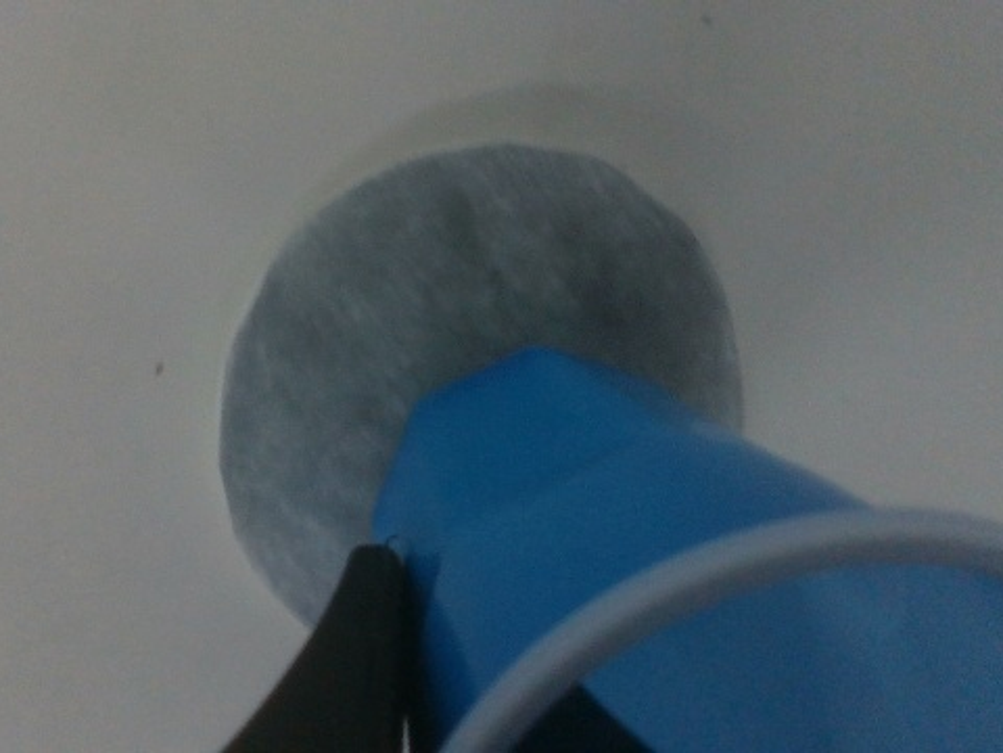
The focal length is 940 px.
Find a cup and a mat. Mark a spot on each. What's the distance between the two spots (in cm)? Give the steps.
Cup: pixel (636, 544), depth ≈ 14.9 cm
Mat: pixel (429, 314), depth ≈ 15.7 cm
Difference across the image ≈ 4.9 cm
Depth difference = 15.7 - 14.9 = 0.8 cm
Total distance = √(difference across the image² + depth difference²) = √(4.9² + 0.8²) = 5.0 cm
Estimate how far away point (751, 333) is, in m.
0.174
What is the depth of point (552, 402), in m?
0.157
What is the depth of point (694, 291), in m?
0.168
